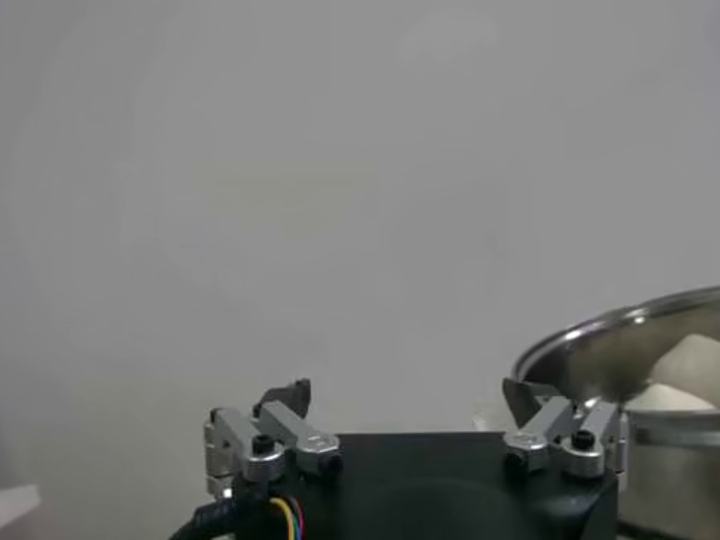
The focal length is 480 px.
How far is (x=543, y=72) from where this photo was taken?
0.637 m

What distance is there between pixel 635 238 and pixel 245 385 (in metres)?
0.573

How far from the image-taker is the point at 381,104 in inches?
25.67

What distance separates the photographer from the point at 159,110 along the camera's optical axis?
2.201ft

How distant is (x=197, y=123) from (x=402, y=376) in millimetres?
445

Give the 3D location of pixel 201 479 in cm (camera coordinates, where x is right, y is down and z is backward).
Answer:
(-22.3, 29.5, -68.5)

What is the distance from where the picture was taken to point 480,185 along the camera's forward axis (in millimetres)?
648

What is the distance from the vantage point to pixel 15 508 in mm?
473

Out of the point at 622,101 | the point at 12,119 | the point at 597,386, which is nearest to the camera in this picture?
the point at 597,386

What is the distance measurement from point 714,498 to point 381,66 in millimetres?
595

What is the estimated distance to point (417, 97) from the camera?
649 millimetres

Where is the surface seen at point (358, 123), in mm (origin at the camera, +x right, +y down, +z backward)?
(-1, -197, -655)

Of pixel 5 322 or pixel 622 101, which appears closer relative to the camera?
pixel 622 101

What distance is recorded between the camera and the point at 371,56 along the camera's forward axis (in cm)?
65.1

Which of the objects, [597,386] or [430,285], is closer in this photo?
[597,386]

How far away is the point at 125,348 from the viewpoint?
0.684 m

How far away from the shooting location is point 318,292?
66.5 cm

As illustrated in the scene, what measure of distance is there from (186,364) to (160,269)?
13.7 cm

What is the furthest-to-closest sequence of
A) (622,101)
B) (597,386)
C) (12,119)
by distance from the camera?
(12,119)
(622,101)
(597,386)

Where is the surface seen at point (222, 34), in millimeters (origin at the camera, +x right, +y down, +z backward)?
(-186, -319, -662)

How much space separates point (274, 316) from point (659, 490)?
516mm

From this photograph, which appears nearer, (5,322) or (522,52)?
(522,52)

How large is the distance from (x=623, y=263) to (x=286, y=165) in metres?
0.479
